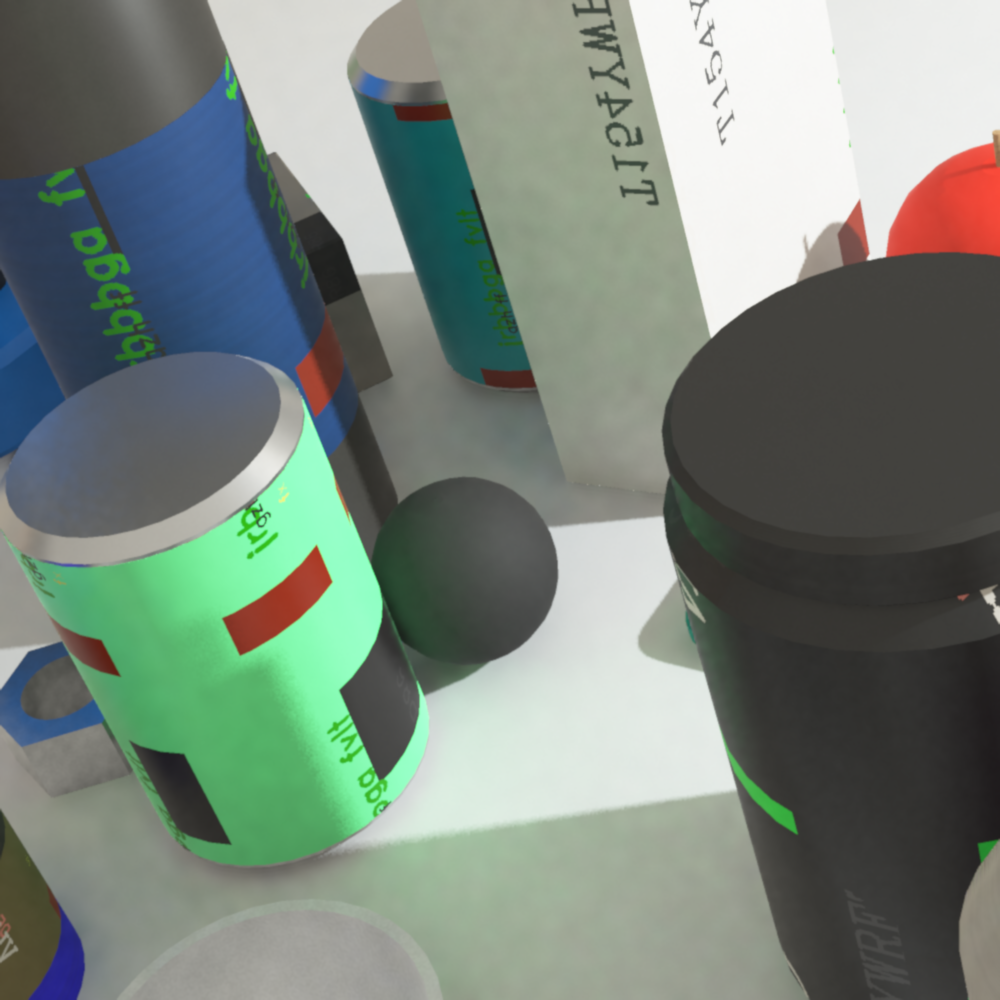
(1) To pick up the ball at x=465, y=570, how wide is it across? [centimetres] Just the number.
Solution: 4.6
